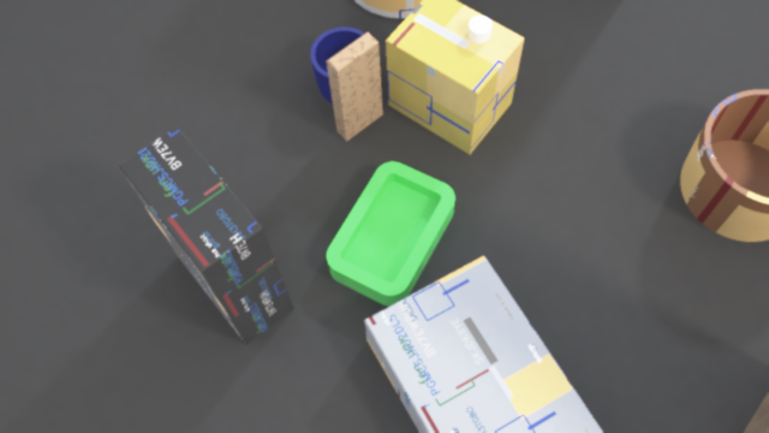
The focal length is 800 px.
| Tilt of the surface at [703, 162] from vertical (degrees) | 0° |
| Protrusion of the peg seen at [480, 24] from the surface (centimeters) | 0.8 centimeters |
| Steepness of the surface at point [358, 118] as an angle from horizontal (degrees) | 90° |
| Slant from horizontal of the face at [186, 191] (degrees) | 0° |
